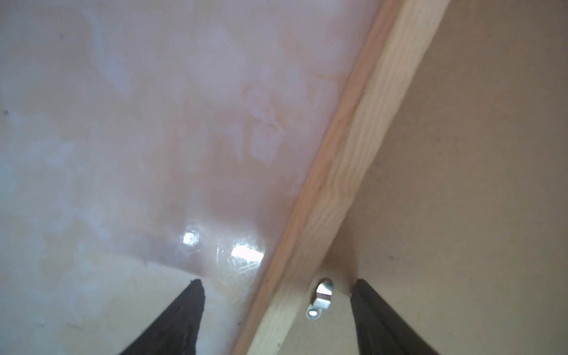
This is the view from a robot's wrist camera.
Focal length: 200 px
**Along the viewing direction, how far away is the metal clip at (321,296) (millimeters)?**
~105mm

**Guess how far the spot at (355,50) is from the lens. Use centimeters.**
~8.0cm

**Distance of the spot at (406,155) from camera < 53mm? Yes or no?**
no

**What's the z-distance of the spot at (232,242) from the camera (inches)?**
~3.9in

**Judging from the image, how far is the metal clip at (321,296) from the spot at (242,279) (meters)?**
~0.043m

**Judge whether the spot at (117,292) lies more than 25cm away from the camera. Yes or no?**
no

